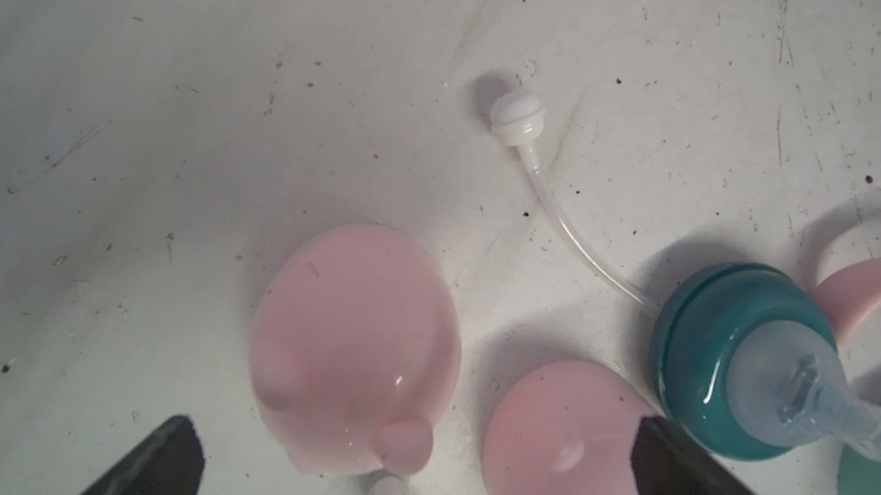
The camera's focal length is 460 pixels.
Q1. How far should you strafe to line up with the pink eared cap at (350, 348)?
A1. left by 0.020 m

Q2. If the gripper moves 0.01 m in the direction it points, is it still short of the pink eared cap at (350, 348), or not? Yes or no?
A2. yes

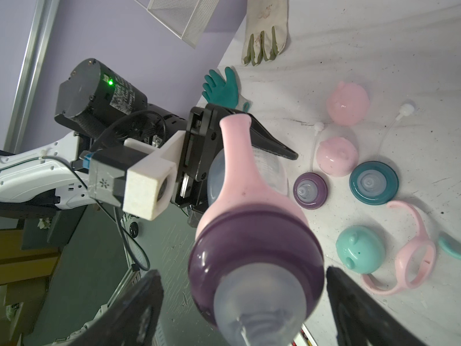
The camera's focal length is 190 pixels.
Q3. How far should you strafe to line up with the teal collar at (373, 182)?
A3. right by 0.208 m

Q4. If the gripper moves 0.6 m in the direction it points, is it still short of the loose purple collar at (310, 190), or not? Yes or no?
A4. no

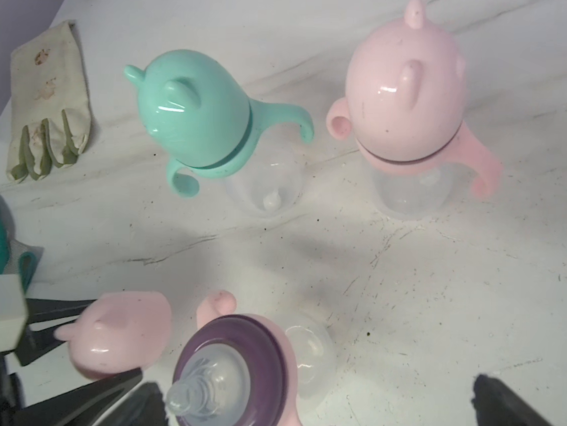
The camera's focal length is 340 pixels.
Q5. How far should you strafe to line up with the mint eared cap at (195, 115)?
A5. left by 0.075 m

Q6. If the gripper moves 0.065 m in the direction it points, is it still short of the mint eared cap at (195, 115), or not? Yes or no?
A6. yes

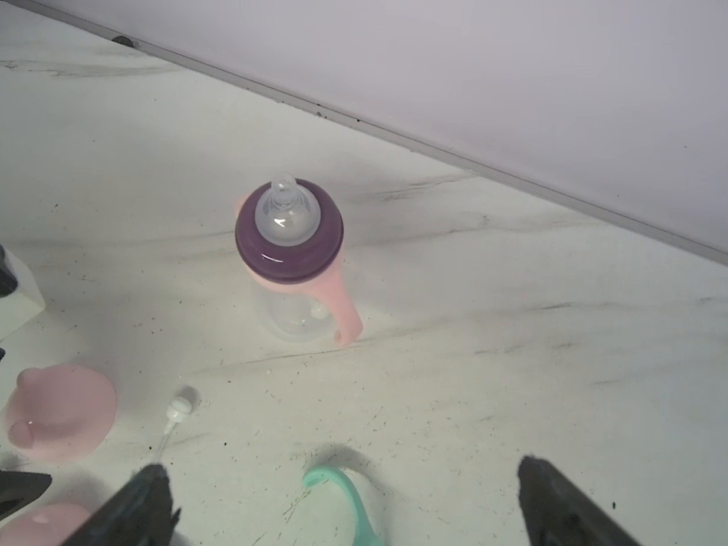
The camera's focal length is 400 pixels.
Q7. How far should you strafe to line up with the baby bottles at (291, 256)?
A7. left by 0.032 m

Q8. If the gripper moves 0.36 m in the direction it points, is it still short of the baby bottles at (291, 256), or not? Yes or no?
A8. no

